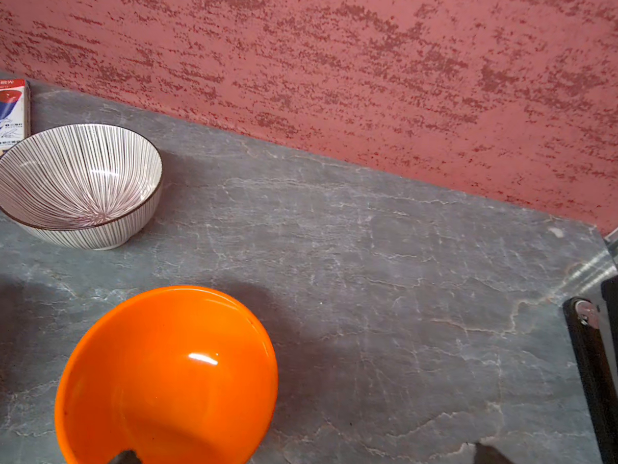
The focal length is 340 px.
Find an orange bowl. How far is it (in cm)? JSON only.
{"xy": [170, 374], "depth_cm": 22.6}
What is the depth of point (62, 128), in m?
0.29
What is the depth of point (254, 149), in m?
0.41
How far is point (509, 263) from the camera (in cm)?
36.1
